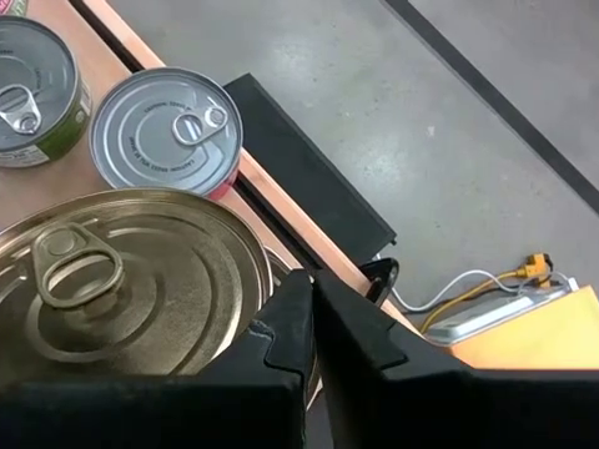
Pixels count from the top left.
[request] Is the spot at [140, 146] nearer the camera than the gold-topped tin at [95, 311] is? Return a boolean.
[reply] False
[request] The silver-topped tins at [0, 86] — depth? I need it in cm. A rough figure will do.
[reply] Maybe 21 centimetres.
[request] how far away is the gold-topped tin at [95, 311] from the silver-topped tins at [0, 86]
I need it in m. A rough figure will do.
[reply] Best guess: 0.18 metres.
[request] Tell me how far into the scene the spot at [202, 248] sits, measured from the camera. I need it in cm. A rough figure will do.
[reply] It's 12 centimetres away.
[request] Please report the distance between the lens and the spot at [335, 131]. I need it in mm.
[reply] Looks like 1184 millimetres.
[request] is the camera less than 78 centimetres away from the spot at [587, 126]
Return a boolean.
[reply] False
